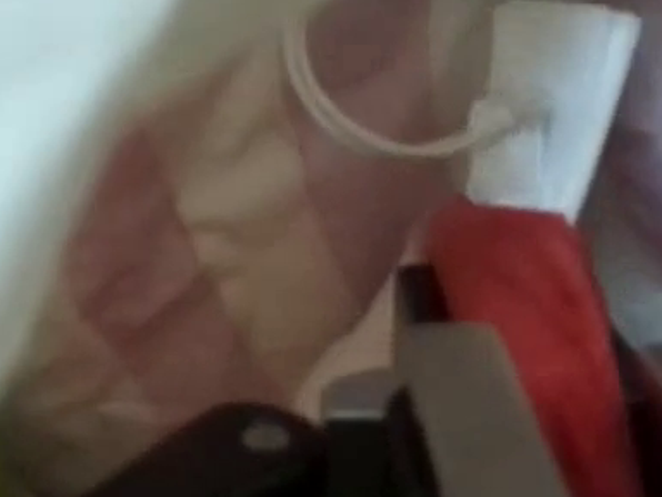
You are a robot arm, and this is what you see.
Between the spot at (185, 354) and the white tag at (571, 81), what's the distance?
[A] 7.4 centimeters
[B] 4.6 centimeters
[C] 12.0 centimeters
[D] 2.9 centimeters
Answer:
A
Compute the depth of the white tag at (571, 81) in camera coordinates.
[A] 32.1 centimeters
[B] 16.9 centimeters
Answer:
B
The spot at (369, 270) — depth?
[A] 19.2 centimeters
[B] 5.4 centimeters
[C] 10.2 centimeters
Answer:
A
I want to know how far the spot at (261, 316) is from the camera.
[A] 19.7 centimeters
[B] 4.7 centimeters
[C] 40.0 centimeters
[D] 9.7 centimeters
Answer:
A
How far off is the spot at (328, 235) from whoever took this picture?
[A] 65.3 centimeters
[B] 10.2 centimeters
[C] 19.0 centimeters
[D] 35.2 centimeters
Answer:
C
